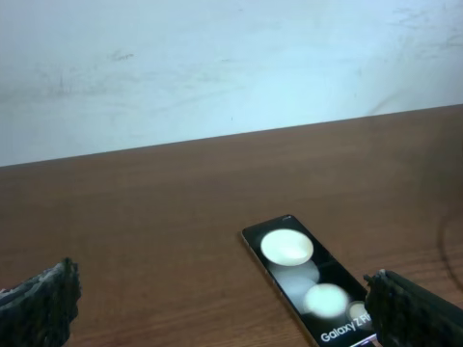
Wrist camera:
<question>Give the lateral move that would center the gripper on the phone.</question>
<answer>85 millimeters to the right</answer>
